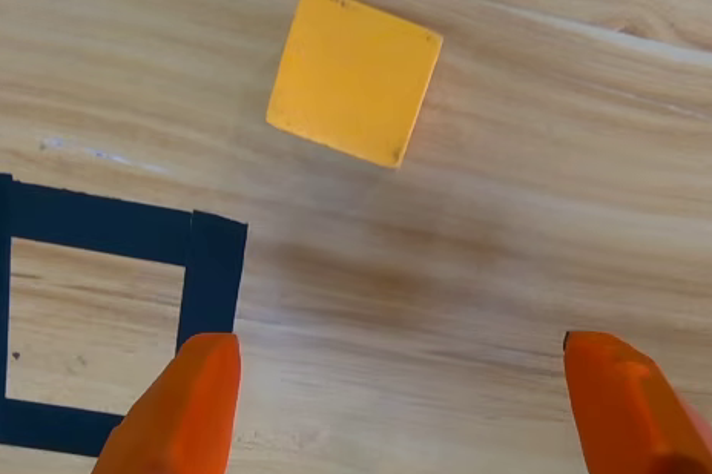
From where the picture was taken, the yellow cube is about 16.4 cm away.
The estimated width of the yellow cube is 4.0 cm.
